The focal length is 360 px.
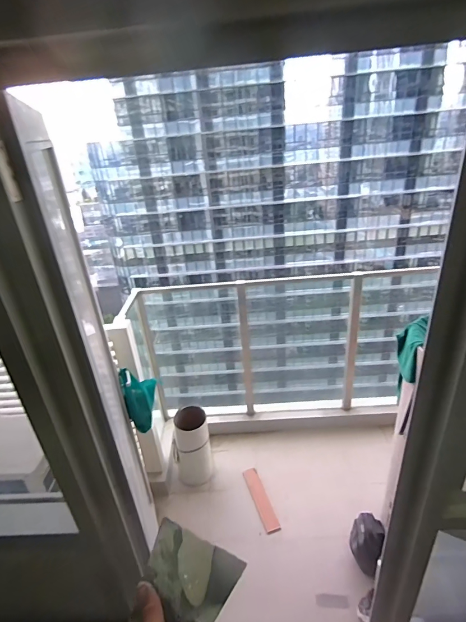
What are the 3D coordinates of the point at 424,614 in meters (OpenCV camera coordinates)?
(0.760, 1.207, 1.444)

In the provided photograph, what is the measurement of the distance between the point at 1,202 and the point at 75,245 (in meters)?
0.731

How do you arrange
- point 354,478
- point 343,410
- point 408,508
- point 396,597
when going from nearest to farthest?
point 408,508 < point 396,597 < point 354,478 < point 343,410

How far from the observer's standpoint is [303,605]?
5.725ft

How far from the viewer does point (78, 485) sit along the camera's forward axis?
825 mm

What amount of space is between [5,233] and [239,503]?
2.015 metres

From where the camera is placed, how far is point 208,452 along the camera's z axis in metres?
2.171

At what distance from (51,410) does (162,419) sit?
1.860 metres

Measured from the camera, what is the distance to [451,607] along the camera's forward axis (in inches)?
55.59

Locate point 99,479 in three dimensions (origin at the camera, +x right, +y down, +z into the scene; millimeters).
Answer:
(-318, 402, 844)

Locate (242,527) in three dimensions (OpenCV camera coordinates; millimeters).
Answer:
(51, 1220, 2020)

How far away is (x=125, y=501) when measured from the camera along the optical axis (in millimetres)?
977

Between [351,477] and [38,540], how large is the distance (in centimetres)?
168.3

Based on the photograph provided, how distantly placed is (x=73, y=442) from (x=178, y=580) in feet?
1.576

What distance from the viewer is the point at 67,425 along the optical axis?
751 millimetres

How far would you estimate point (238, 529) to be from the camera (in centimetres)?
201.3

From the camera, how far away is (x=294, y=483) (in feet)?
7.208

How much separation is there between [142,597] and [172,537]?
6.0cm

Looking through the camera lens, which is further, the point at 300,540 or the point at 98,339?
the point at 300,540

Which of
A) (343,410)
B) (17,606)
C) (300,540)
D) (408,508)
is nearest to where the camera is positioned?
(408,508)

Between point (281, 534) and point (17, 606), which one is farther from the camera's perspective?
point (281, 534)

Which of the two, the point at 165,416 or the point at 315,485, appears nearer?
the point at 315,485

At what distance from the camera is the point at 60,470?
0.791m
